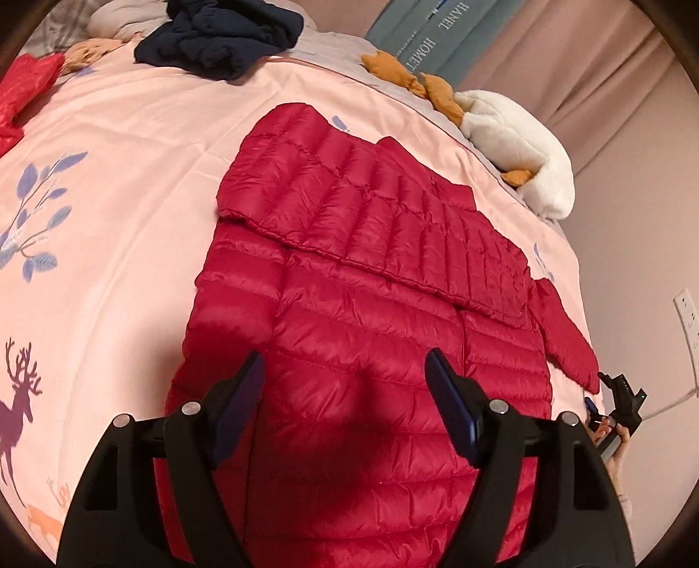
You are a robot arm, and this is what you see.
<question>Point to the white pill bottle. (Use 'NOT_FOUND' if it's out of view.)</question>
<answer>NOT_FOUND</answer>
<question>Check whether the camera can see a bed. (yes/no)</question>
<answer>yes</answer>
